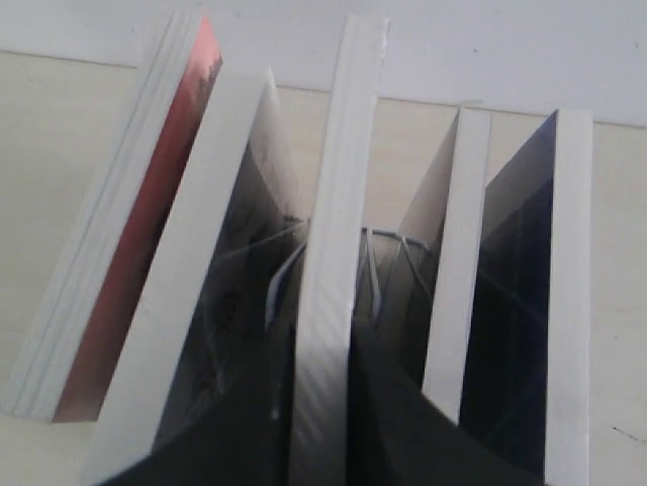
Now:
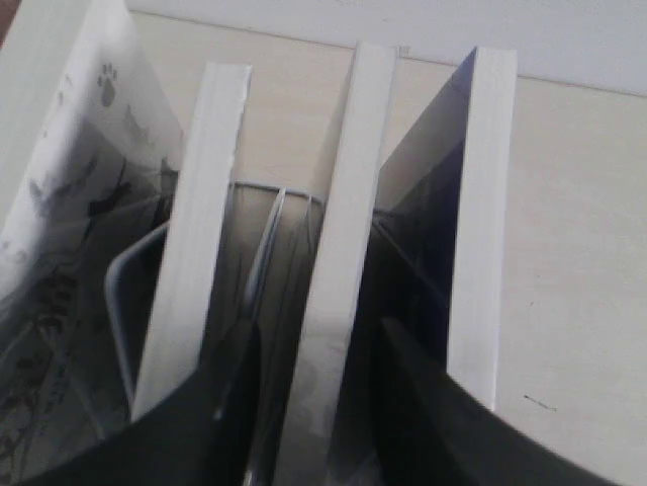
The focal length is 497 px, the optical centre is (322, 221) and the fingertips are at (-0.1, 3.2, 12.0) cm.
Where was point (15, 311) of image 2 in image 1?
[210, 314]
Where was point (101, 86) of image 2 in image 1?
[261, 150]
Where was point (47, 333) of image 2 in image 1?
[222, 334]
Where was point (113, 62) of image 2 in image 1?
[268, 131]
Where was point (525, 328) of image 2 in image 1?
[611, 361]
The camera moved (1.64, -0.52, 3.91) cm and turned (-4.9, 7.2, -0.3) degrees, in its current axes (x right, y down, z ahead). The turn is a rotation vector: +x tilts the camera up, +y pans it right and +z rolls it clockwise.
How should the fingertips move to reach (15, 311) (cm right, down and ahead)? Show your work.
In image 1: (210, 314)
Lens distortion: small
With the camera's turn undone = (210, 314) rotated by (4.9, -7.2, 0.3) degrees = (144, 272)
Parallax in x = 144 − 15 = 129 px
Pixels from centre = 144 − 322 = -178 px
Depth = (focal length × move right − pixels from centre × move ahead) ÷ parallax = (497 × 1.64 − (-178) × 3.91) ÷ 129 = (815.08 − (-695.98)) ÷ 129 = 1511.06 ÷ 129 = 11.7 cm
Right of the camera = (x − centre x) × depth ÷ focal length = (15 − 322) × 11.7 ÷ 497 = -7.2 cm
Down from the camera = (y − centre y) × depth ÷ focal length = (311 − 221) × 11.7 ÷ 497 = 2.1 cm
Offset = (right, down, depth) − fingertips = (-7.2, 2.1, 11.7) − (-0.1, 3.2, 12.0) = (-7.1, -1.1, -0.3) cm
Would the fingertips close on that exact spot? no
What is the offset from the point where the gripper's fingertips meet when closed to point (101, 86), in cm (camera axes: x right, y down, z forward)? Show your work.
In image 1: (261, 150)
Lens distortion: small
With the camera's turn undone = (261, 150) rotated by (4.9, -7.2, 0.3) degrees = (195, 103)
Parallax in x = 195 − 101 = 94 px
Pixels from centre = 195 − 322 = -127 px
Depth = (focal length × move right − pixels from centre × move ahead) ÷ parallax = (497 × 1.64 − (-127) × 3.91) ÷ 94 = (815.08 − (-496.57)) ÷ 94 = 1311.65 ÷ 94 = 14.0 cm
Right of the camera = (x − centre x) × depth ÷ focal length = (101 − 322) × 14.0 ÷ 497 = -6.2 cm
Down from the camera = (y − centre y) × depth ÷ focal length = (86 − 221) × 14.0 ÷ 497 = -3.8 cm
Offset = (right, down, depth) − fingertips = (-6.2, -3.8, 14.0) − (-0.1, 3.2, 12.0) = (-6.1, -7.0, 2.0) cm
Would the fingertips close on that exact spot? no
